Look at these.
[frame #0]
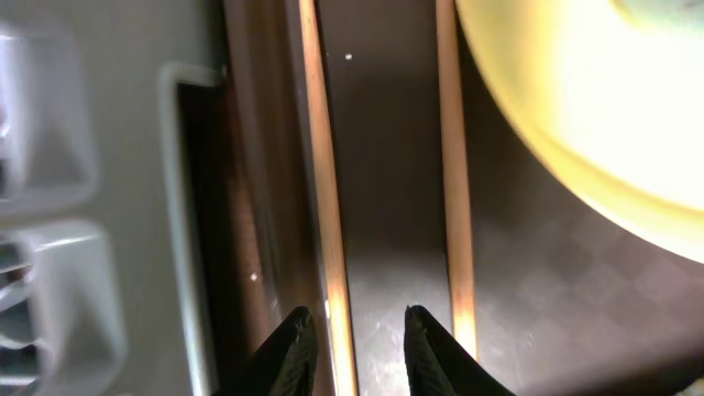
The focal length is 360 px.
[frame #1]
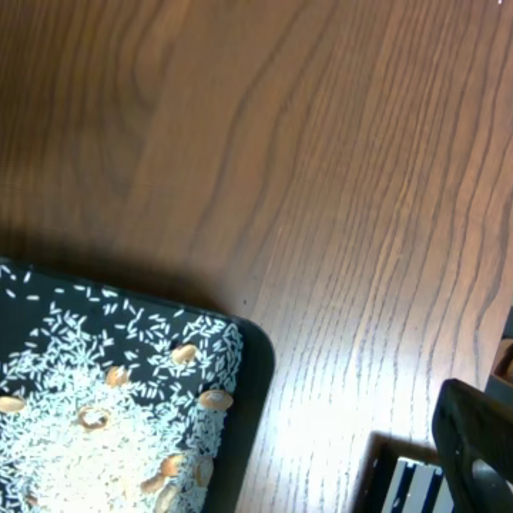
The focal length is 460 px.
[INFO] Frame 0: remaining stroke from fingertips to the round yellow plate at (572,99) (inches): 1.2
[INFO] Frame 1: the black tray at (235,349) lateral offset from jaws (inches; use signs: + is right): +0.9
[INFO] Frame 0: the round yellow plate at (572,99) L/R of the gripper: right
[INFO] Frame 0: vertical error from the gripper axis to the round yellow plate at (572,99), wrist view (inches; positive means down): -2.1
